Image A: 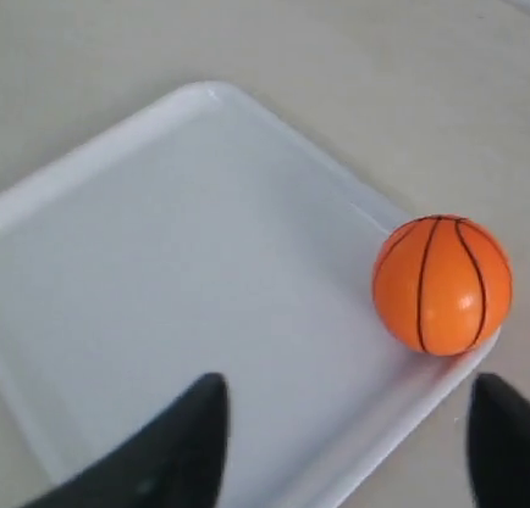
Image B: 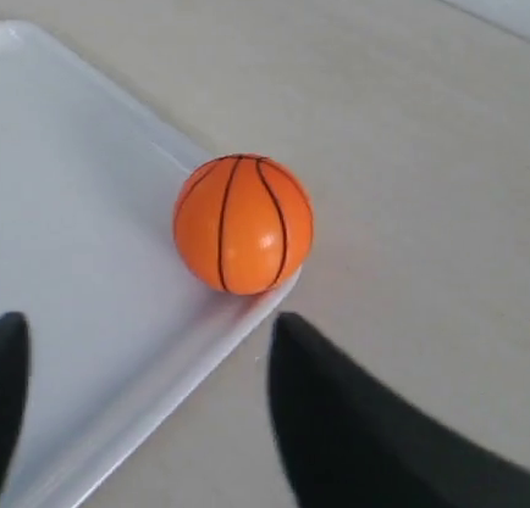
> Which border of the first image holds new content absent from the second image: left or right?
left
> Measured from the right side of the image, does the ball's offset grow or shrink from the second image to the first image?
shrink
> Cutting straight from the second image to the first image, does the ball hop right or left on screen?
right
